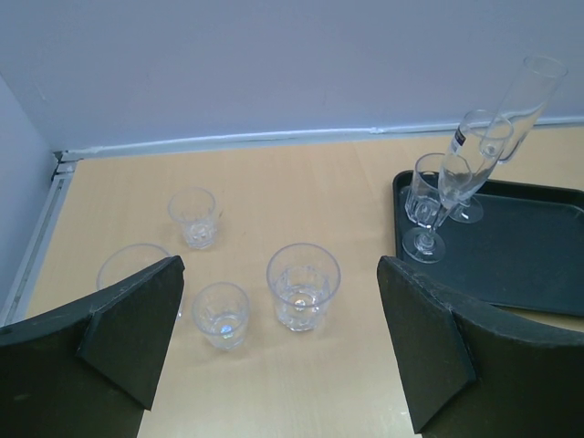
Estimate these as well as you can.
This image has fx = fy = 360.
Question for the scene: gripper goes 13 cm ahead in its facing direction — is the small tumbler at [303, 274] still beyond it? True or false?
True.
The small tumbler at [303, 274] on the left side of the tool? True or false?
False.
